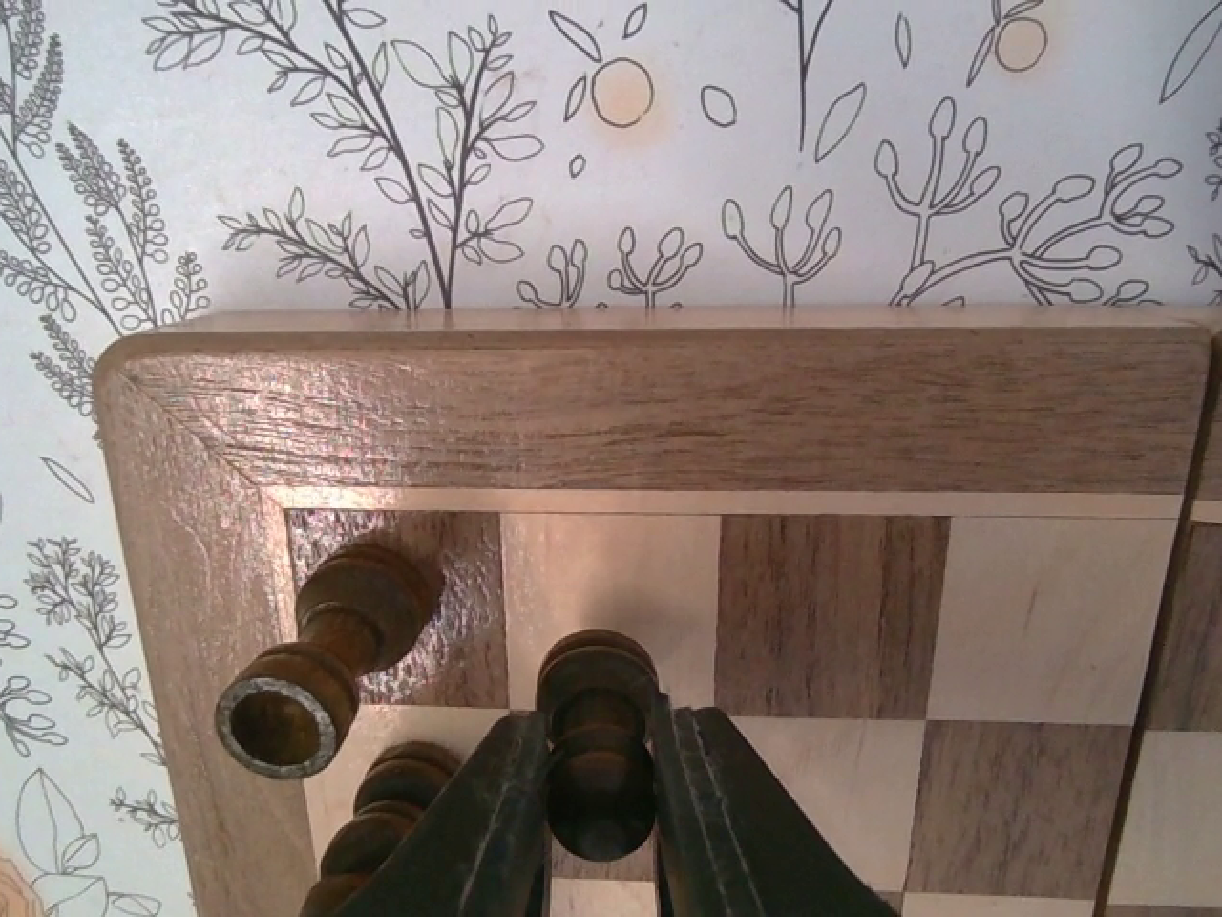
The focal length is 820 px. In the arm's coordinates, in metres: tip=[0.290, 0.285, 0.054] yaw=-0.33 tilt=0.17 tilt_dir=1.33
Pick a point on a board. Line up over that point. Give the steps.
Board: at (858, 404)
Going straight down, the gripper lands at: (617, 757)
Offset right in the picture ≈ 0.030 m
Offset up in the picture ≈ 0.038 m
Picture right, in the arm's axes = (cos(yaw), sin(yaw)) = (cos(-0.33), sin(-0.33)) = (0.946, -0.324)
Picture up, in the arm's axes = (-sin(yaw), cos(yaw)) = (0.324, 0.946)
Move = offset right · picture right + offset up · picture up = 0.030 · (0.946, -0.324) + 0.038 · (0.324, 0.946) = (0.041, 0.026) m
Goal = tip + move = (0.290, 0.285) + (0.041, 0.026) = (0.331, 0.311) m
Length of the move = √(0.041² + 0.026²) = 0.049 m
Lined up to begin with (within 0.02 m)? 0.049 ≥ 0.02, so no
